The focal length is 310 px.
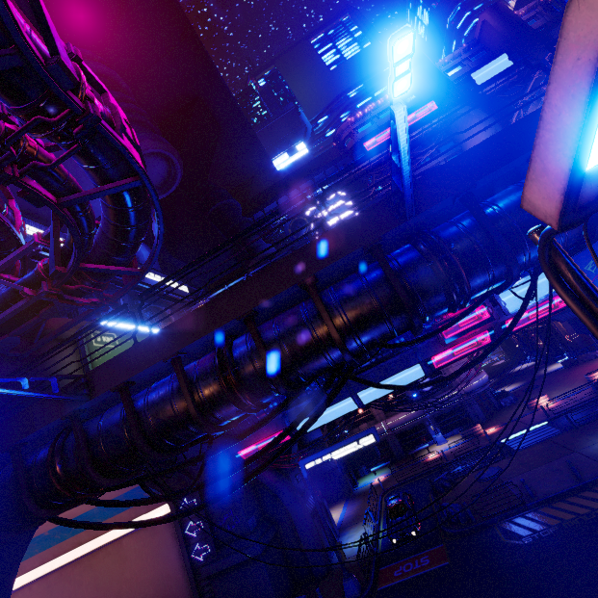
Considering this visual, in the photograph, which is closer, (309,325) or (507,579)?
(309,325)

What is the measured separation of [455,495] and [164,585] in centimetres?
2133

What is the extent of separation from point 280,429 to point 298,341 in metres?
17.3

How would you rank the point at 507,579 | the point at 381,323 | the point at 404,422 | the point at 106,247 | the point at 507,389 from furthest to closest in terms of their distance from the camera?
the point at 507,389, the point at 404,422, the point at 507,579, the point at 106,247, the point at 381,323

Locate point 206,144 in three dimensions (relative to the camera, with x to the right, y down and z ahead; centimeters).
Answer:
(-1839, -3067, 6135)

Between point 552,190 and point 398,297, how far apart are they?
5.01 m

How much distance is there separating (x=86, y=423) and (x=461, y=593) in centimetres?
1739

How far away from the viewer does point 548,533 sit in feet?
48.7

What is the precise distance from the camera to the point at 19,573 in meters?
22.1

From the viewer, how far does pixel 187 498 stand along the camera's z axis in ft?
71.3

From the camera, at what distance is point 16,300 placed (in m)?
10.3

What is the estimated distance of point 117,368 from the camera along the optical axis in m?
7.20

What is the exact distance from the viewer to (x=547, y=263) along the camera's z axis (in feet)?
5.66

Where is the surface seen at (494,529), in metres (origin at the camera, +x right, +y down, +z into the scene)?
(10.86, 12.78, 17.08)

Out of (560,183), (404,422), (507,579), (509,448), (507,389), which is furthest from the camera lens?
(507,389)

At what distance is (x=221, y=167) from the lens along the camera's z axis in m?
73.8

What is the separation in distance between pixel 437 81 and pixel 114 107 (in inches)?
2537

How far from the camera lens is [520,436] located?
89.6 feet

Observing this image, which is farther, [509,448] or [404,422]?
[404,422]

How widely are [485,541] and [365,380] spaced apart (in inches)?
640

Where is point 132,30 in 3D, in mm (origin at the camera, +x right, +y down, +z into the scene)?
(-24388, -39344, 45137)

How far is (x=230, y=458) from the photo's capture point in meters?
22.1

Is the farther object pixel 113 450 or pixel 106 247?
pixel 106 247
